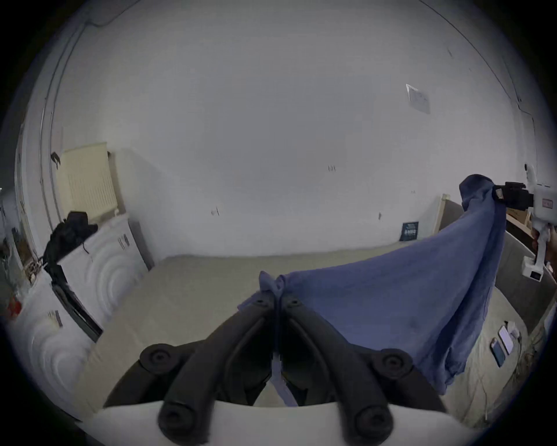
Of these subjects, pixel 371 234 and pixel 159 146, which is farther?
pixel 371 234

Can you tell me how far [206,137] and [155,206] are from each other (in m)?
0.548

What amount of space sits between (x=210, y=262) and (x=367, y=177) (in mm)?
1012

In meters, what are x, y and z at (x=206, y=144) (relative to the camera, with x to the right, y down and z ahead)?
(-0.368, -0.404, 0.723)

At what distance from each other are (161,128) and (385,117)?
1.259 meters

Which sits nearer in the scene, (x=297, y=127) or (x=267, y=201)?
(x=297, y=127)

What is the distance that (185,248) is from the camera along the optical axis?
95.9 cm

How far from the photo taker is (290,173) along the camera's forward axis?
0.797 meters

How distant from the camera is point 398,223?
92.1 centimetres

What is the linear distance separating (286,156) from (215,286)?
2.311 ft

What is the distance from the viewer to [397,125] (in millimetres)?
682

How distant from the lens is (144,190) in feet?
2.641

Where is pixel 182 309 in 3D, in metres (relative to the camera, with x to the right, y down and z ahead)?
(-0.397, 0.357, 0.546)

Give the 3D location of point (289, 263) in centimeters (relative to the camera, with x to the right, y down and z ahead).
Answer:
(5.4, 21.1, 86.1)

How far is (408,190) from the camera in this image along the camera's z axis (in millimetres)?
836

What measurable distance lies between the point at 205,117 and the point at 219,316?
909 mm

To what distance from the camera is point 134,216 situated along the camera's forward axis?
0.869 meters

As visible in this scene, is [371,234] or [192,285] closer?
[192,285]

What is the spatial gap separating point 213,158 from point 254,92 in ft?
1.286

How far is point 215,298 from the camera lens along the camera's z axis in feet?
2.037

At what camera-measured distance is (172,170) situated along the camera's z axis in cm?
77.0
